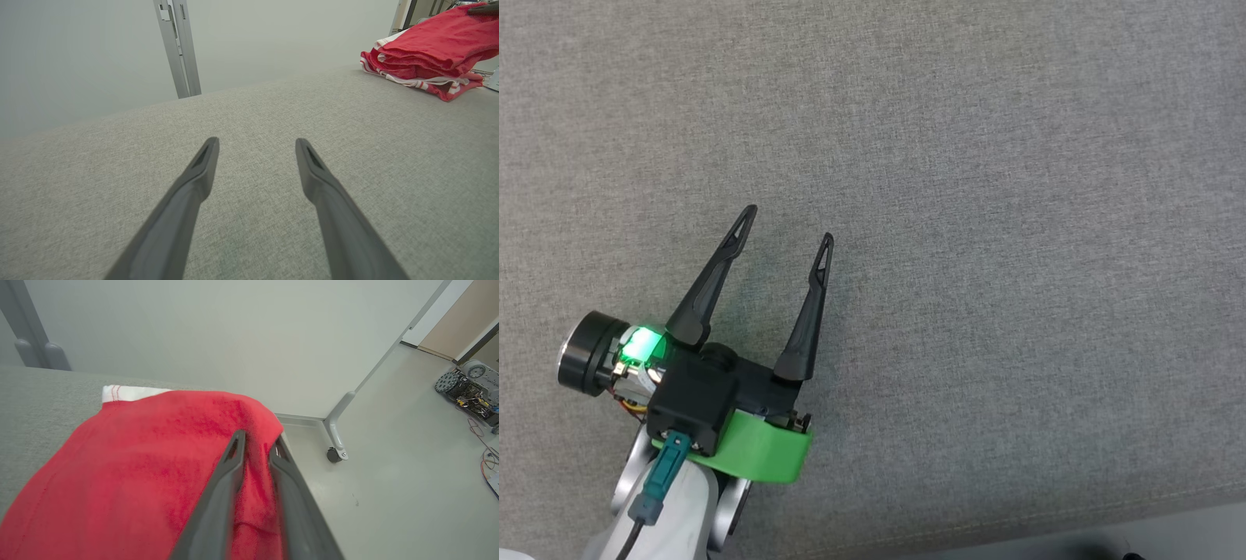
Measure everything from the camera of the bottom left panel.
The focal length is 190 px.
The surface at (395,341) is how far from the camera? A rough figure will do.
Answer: 59 centimetres.
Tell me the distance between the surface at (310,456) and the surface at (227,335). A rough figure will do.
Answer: 59 centimetres.
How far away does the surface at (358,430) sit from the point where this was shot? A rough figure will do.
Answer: 105 centimetres.
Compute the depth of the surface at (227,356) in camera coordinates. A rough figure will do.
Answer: 57 centimetres.
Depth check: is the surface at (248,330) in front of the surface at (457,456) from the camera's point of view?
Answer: Yep.
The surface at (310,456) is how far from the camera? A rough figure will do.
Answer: 83 centimetres.
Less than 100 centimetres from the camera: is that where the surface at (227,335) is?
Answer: Yep.
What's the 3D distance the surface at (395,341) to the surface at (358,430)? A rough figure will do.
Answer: 57 centimetres.
